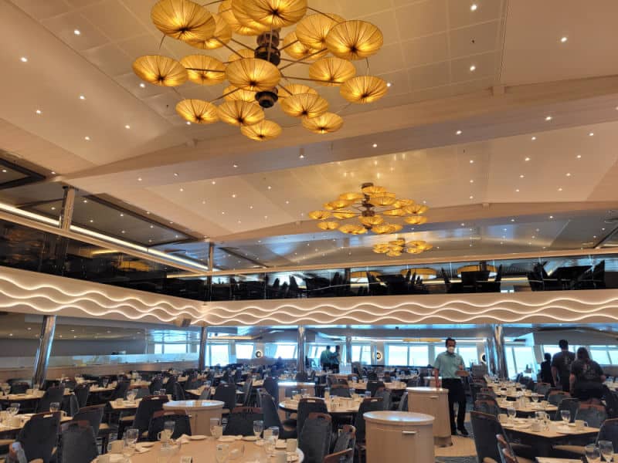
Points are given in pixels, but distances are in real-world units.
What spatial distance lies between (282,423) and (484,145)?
7.76 metres

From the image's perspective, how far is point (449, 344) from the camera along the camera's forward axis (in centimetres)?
860

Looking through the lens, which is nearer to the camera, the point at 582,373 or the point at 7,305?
the point at 582,373

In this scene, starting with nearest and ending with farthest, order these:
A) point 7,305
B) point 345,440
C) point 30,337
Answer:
1. point 345,440
2. point 7,305
3. point 30,337

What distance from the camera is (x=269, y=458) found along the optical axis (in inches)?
123

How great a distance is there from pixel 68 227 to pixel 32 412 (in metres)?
4.97

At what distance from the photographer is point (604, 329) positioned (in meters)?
16.1

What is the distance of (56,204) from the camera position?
13.4 meters

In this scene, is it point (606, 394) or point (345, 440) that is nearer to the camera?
point (345, 440)

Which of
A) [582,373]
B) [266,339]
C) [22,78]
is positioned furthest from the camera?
[266,339]

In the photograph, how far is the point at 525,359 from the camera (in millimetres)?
22422

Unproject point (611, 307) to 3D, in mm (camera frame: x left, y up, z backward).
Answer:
(-8064, -2029, -11422)

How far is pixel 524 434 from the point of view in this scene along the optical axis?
14.6 ft

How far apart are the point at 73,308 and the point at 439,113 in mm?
9823

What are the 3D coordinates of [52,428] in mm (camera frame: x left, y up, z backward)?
(2726, -2095, -4547)

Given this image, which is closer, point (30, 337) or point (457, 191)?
point (457, 191)

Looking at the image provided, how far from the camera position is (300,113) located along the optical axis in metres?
5.27

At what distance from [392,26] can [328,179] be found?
6.22 metres

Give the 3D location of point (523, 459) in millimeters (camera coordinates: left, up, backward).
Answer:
(-2244, -2390, -4484)

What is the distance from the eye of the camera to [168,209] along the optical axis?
1457 cm

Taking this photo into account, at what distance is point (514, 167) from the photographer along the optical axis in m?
11.3

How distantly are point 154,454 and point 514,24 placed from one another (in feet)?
22.9

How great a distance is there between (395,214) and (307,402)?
675 cm
